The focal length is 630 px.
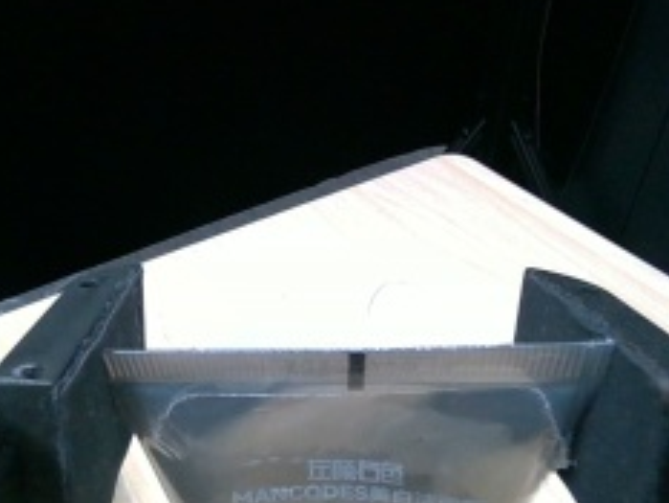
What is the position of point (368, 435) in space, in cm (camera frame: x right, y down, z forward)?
(0.4, 2.3, 7.7)

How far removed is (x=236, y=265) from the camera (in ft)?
1.61

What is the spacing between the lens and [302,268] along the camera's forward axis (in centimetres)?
49.1

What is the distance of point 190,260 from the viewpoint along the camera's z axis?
1.628ft

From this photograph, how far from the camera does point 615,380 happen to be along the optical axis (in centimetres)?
8.0

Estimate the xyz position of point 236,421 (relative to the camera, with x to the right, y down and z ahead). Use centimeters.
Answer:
(-1.2, 2.1, 7.5)

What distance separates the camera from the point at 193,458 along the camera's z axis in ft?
0.26

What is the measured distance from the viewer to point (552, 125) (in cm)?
150.9

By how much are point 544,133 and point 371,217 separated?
1111 mm

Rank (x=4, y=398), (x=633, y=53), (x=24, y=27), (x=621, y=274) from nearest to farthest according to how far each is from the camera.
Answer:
1. (x=4, y=398)
2. (x=621, y=274)
3. (x=24, y=27)
4. (x=633, y=53)

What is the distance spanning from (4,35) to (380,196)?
0.46 meters

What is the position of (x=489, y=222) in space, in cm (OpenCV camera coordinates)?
(12.9, -2.4, 54.5)

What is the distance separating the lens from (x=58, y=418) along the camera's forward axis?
0.212 ft

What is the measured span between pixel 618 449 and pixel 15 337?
43.2 cm

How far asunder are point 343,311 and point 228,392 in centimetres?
38.3

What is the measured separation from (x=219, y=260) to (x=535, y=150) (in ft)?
3.94

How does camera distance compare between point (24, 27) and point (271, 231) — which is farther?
point (24, 27)

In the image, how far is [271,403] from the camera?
0.243 feet

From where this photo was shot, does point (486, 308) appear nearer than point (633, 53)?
Yes

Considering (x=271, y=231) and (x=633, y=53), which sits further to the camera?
(x=633, y=53)

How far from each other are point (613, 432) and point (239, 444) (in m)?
0.05

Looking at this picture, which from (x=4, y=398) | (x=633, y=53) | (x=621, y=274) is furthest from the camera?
(x=633, y=53)

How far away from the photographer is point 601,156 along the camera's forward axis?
146.1cm
